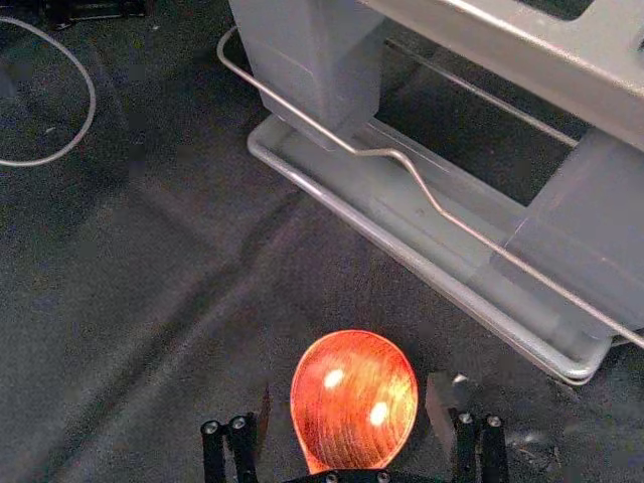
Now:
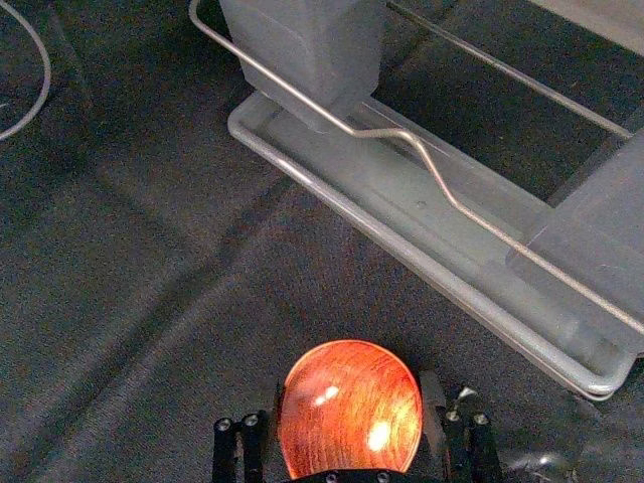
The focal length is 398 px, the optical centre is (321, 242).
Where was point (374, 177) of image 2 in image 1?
[377, 189]
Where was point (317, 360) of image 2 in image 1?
[325, 348]
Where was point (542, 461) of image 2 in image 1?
[528, 439]
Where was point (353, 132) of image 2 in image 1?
[355, 151]
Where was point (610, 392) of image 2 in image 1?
[587, 377]
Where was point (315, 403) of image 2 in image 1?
[324, 384]
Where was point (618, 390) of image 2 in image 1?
[594, 375]
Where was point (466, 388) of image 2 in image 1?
[460, 375]
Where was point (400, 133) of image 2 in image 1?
[392, 152]
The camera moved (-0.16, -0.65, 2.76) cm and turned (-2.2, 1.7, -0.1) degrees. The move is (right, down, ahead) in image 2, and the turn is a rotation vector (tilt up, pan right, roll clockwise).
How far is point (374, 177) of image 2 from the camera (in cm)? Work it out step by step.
Same point in image 1: (377, 189)
Lens distortion: small
With the camera's turn undone = (377, 189) rotated by (2.2, -1.7, 0.1) degrees = (365, 174)
Parallax in x = 365 - 374 = -9 px, too small to triangulate
Estimated depth ≈ 22.4 cm
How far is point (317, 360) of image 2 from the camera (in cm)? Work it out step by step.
Same point in image 1: (325, 348)
Lens distortion: small
With the camera's turn undone = (325, 348) rotated by (2.2, -1.7, 0.1) degrees = (313, 332)
Parallax in y = 332 - 360 = -28 px
Pixels from centre = 332 - 242 = 90 px
Depth = (focal length × move down - pixels from centre × move ahead) / parallax = (398 × (-0.65) - 90 × 2.76) / (-28) = (-258.7 - 248.4) / (-28) = -507.1 / (-28) = 18.1 cm
